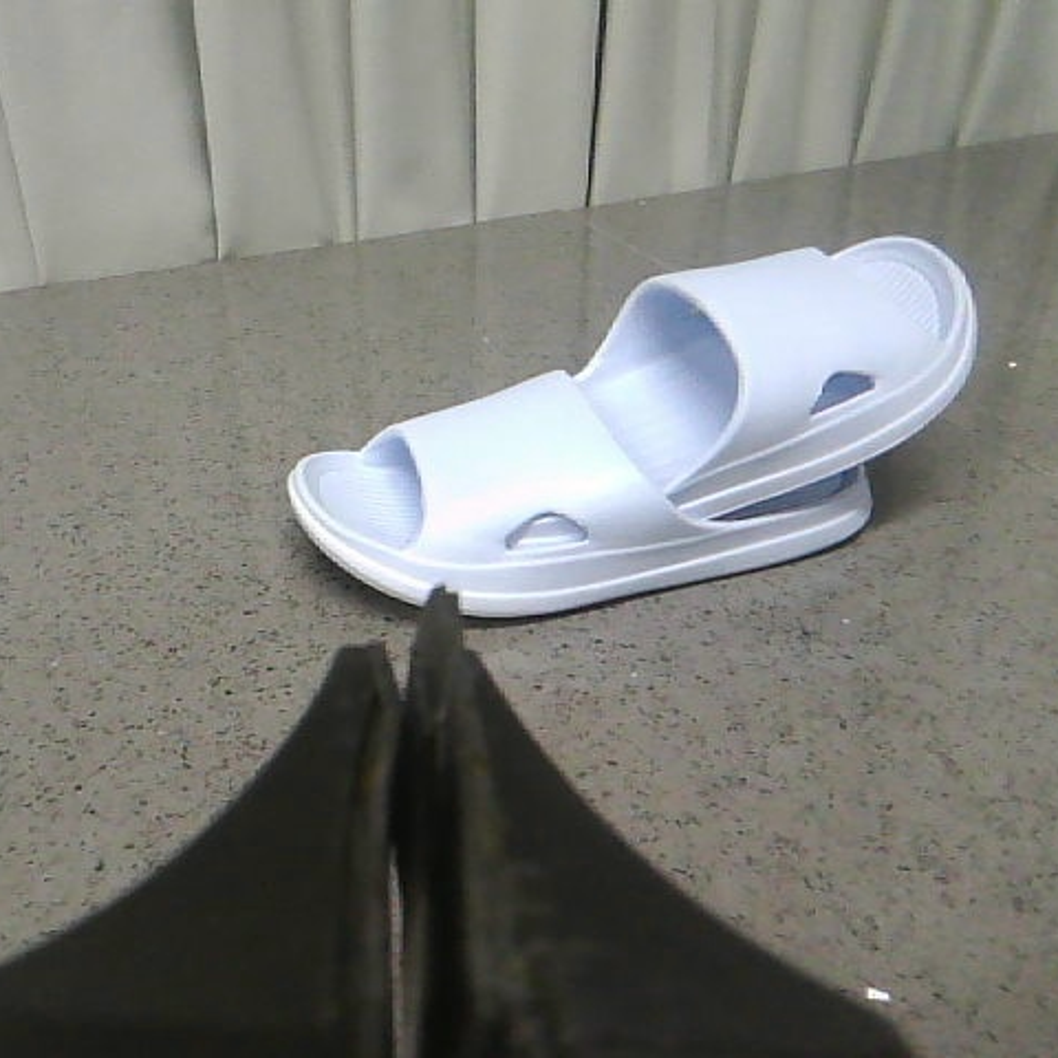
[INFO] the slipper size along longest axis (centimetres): 26
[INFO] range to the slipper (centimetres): 39
